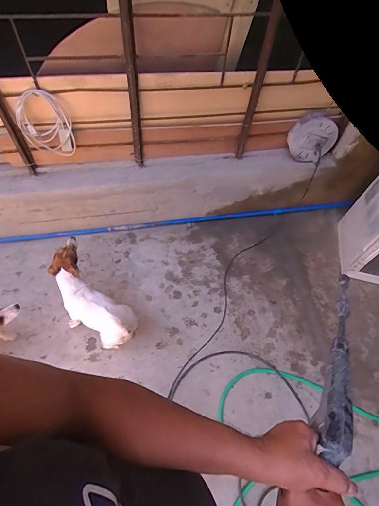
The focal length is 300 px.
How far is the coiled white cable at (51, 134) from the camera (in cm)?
128.4
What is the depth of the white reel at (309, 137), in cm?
152.6
